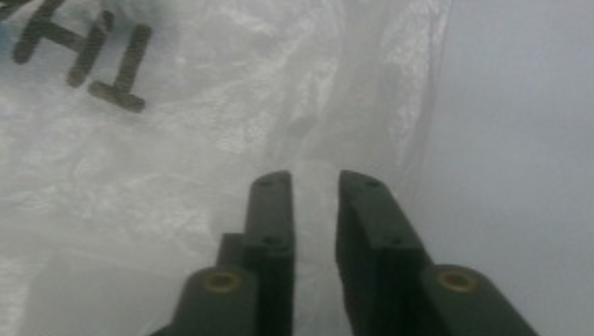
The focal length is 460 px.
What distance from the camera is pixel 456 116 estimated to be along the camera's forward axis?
0.167 m

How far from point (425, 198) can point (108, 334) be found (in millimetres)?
104

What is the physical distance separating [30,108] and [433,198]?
0.137 meters

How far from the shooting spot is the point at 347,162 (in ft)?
0.488

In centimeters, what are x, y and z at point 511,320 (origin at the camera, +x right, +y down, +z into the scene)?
(2.9, 2.1, 6.3)

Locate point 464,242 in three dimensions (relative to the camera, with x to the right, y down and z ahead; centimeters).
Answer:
(5.3, 2.4, 14.7)

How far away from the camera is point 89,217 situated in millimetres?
126

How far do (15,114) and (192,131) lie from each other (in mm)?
58

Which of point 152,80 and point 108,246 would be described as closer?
point 108,246

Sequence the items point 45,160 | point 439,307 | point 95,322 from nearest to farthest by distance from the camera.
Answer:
point 439,307 → point 95,322 → point 45,160

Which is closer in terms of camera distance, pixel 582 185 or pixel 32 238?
pixel 32 238

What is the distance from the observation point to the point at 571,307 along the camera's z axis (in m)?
0.141

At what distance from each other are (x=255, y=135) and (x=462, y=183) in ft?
0.235

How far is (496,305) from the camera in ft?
0.219

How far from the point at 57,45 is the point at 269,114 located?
80 millimetres

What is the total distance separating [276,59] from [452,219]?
0.268ft

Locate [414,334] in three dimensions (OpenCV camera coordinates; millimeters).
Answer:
(19, 28, 76)

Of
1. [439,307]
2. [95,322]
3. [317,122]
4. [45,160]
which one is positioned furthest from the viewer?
[317,122]

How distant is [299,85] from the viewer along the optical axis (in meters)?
0.162

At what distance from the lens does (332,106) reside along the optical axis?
15.9 centimetres

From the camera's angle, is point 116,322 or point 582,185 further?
point 582,185

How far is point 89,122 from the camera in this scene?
0.144 m

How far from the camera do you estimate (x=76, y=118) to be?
5.70 inches
